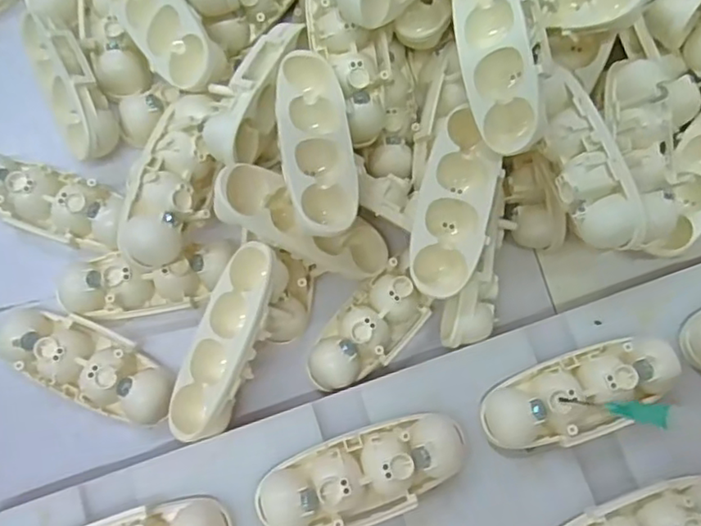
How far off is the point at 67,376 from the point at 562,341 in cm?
16.3

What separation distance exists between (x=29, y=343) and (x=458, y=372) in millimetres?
139

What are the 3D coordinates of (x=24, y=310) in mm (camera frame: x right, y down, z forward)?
(-109, 16, 209)

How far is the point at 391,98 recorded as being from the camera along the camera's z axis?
9.33 inches

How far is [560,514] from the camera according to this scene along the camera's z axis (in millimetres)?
192

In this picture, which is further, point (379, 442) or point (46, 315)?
point (46, 315)

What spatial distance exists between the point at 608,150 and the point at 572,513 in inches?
4.40

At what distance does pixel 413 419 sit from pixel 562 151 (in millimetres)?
97

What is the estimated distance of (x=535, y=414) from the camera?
0.187m

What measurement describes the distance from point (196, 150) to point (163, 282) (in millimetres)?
47

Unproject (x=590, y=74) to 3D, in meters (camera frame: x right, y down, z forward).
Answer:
(0.086, -0.068, 0.224)

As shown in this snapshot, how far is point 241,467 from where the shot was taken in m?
0.188

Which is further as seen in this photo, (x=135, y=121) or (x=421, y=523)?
(x=135, y=121)

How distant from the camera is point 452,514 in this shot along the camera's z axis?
19.0 centimetres

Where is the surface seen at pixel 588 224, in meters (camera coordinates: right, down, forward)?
(0.072, -0.012, 0.189)

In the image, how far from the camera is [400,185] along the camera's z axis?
0.712ft

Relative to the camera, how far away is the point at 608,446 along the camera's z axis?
202 mm

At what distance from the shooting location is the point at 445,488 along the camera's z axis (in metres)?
0.192

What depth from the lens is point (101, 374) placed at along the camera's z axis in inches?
7.85

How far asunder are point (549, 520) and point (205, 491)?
4.15 inches
